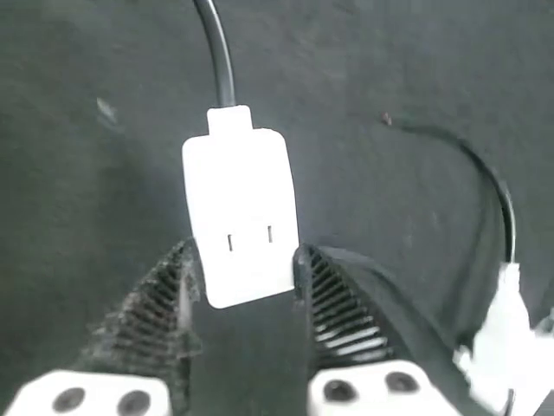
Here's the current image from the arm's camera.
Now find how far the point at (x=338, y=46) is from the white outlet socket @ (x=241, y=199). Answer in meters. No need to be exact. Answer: 0.10 m
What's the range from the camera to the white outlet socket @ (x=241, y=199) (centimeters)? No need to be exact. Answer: 12 cm
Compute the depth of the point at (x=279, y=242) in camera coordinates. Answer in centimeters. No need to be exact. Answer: 13 cm
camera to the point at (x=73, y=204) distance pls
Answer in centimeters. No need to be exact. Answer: 16 cm
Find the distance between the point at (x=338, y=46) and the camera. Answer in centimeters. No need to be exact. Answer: 19 cm
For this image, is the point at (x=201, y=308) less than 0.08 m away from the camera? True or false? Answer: false
